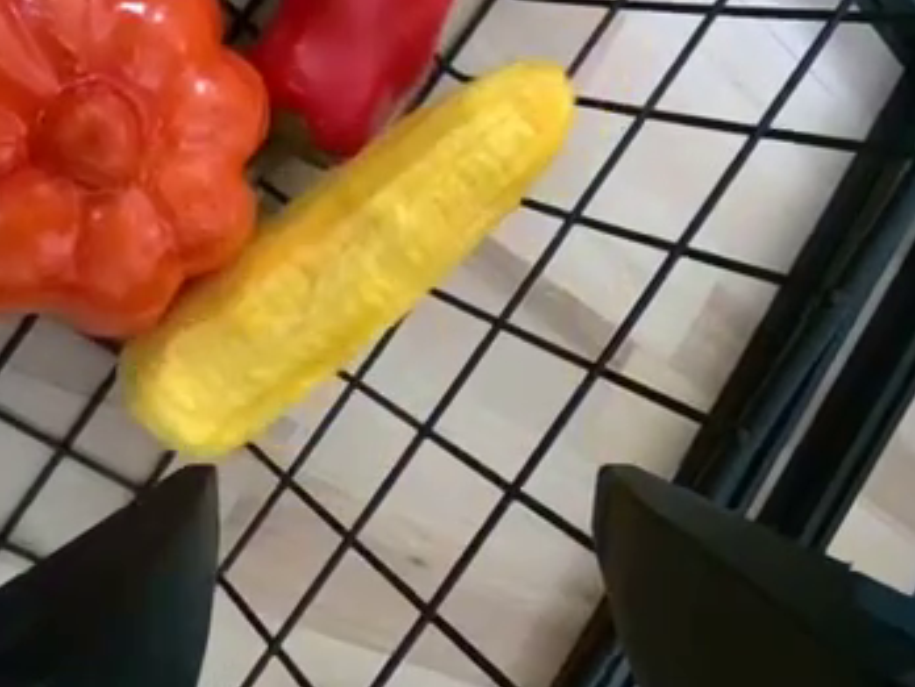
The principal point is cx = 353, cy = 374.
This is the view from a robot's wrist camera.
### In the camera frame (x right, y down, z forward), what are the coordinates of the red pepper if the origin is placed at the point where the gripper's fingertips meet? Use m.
(-0.006, -0.097, 0.077)

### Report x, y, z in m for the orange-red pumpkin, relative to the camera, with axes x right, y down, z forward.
(-0.050, -0.042, 0.145)

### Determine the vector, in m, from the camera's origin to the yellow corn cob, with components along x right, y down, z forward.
(0.001, -0.024, 0.182)

